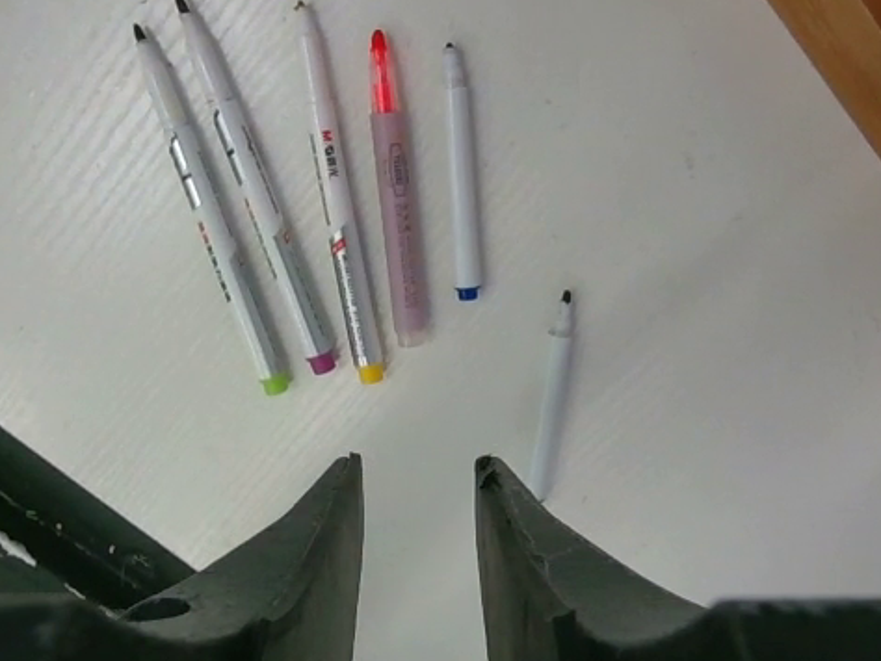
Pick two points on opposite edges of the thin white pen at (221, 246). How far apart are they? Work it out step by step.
Physical span ≈ 13.2 cm
Opposite edges: (136, 24), (277, 392)
Span in pixels = √((277 − 136)² + (392 − 24)²) = 394 px
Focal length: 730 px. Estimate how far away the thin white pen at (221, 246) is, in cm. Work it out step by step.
Depth = focal length × physical span ÷ span in pixels = 730 × 13.2 ÷ 394 = 24.5 cm
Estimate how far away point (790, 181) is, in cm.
24.3
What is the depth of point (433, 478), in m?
0.289
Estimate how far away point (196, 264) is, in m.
0.267
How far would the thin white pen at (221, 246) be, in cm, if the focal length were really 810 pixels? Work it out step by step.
Depth = focal length × physical span ÷ span in pixels = 810 × 13.2 ÷ 394 = 27.1 cm
